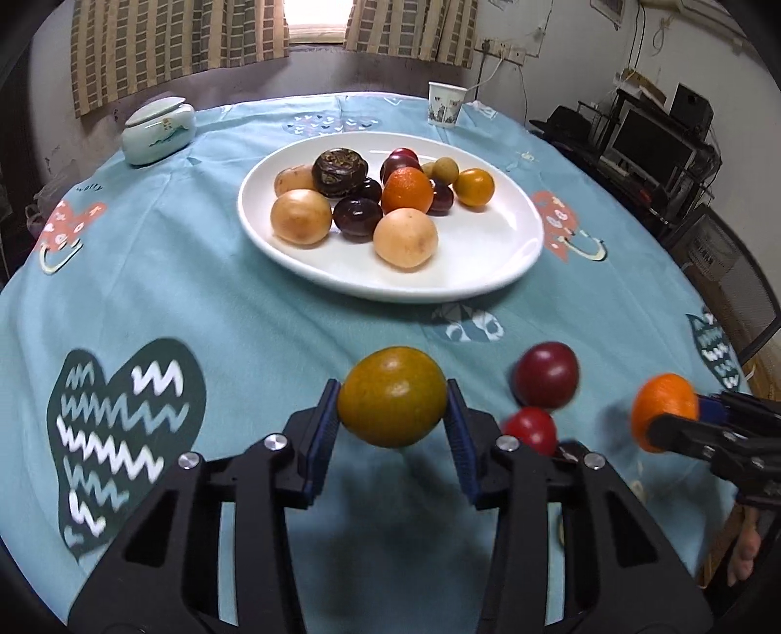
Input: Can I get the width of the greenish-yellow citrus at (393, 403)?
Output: 36 millimeters.
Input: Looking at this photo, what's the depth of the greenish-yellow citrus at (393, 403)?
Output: 95 millimeters.
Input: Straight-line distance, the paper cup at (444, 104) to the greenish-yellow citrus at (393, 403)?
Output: 532 millimeters.
